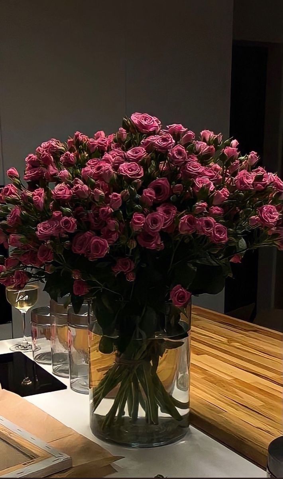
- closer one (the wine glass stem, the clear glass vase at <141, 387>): the clear glass vase
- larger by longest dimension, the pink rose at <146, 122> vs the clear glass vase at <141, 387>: the clear glass vase
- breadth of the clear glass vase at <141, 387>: 0.2 meters
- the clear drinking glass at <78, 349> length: 0.2 meters
